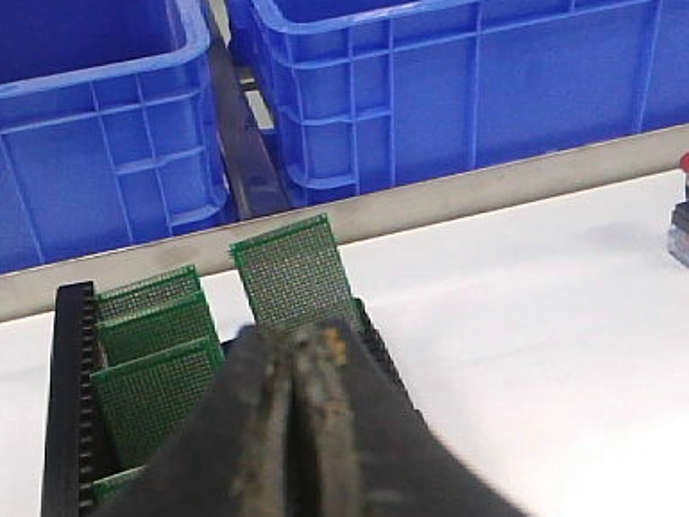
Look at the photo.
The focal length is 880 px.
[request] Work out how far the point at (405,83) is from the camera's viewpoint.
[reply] Somewhere near 0.606 m.
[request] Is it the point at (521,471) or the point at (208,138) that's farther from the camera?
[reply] My answer is the point at (208,138).
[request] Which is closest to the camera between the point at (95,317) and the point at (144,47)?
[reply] Going with the point at (95,317).
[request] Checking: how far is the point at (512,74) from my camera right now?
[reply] 0.628 m or so.
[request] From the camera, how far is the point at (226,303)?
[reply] Approximately 0.612 m.
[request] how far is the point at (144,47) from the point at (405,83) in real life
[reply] Just about 0.340 m.
